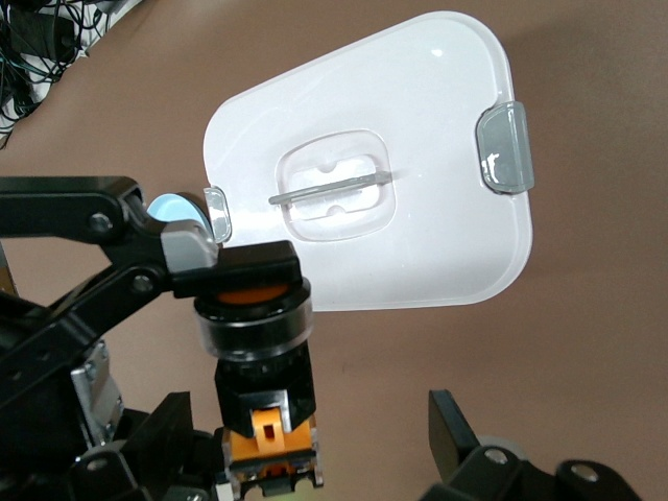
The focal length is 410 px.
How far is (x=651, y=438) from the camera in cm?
41.6

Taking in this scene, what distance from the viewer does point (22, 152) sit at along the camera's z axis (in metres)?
0.979

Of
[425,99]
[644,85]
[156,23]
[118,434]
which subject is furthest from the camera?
[156,23]

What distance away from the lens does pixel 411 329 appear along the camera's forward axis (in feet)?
1.750

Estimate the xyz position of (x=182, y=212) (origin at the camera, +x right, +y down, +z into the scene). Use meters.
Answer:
(-0.267, -0.069, 0.697)

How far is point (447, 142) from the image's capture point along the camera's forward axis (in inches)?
12.68

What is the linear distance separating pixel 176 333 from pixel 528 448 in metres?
0.614

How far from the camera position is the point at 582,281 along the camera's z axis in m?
0.424

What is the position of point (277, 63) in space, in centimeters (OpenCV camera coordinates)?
(-8.3, -26.6, 56.6)

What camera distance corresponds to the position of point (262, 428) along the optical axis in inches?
8.15

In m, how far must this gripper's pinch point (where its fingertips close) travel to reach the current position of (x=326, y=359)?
0.462

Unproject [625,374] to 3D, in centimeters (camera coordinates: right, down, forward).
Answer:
(30.3, 12.8, 41.9)

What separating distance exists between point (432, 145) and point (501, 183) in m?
0.063

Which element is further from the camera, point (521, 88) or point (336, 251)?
point (521, 88)

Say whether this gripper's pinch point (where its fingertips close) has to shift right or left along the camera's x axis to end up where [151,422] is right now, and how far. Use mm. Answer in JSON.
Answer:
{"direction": "left", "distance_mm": 47}

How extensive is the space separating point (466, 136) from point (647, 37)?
215 millimetres

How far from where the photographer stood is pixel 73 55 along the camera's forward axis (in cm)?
80.0

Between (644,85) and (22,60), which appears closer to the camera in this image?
(644,85)

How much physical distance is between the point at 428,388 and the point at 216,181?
376 mm

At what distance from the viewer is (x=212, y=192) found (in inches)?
17.82

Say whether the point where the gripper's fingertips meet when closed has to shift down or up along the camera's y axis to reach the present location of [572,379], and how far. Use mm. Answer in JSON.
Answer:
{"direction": "down", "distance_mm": 82}

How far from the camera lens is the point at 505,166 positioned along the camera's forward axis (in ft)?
0.987

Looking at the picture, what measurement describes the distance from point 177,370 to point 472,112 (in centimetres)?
72.1

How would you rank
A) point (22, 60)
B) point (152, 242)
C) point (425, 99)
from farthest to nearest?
1. point (22, 60)
2. point (425, 99)
3. point (152, 242)

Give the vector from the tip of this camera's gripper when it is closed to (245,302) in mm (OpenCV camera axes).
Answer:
(-34, -35, 36)

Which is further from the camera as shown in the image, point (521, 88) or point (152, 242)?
point (521, 88)
